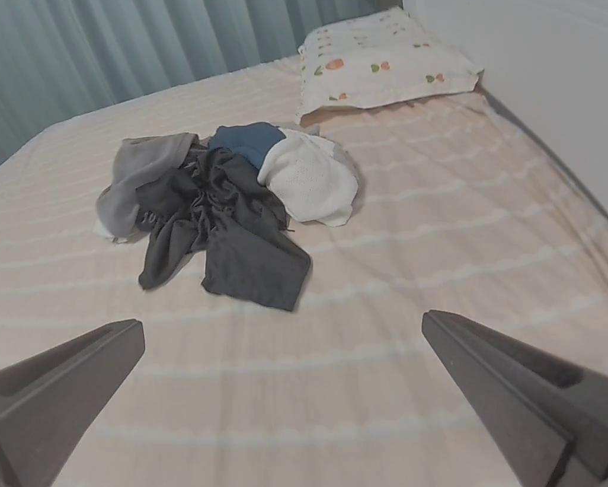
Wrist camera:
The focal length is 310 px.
Query: What depth would a depth sensor at the camera report for point x=316, y=137?
[a] 0.75 m [b] 0.47 m
Result: b
Query: What depth would a depth sensor at the camera report for point x=413, y=86?
[a] 1.23 m [b] 0.61 m
Result: b
Query: What depth would a depth sensor at the camera report for point x=106, y=229?
[a] 0.13 m [b] 0.96 m [c] 0.50 m [d] 0.26 m
Result: c
Query: What depth would a depth sensor at the camera report for point x=136, y=258?
[a] 0.87 m [b] 0.28 m [c] 1.55 m [d] 0.49 m
Result: d
Query: What depth would a depth sensor at the camera report for point x=368, y=116?
[a] 3.64 m [b] 2.03 m [c] 0.63 m [d] 1.14 m
Result: c
Query: What depth would a depth sensor at the camera report for point x=200, y=166?
[a] 0.51 m [b] 0.17 m [c] 0.30 m [d] 0.89 m
Result: a
